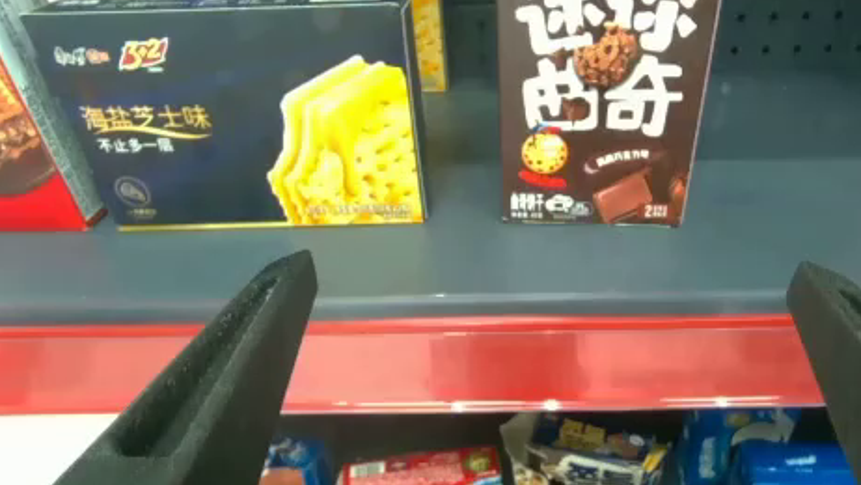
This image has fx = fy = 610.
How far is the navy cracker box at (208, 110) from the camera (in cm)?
26.3
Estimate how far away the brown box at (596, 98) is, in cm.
26.1
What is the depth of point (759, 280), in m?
0.263
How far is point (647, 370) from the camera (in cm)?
25.1
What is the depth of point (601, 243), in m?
0.285
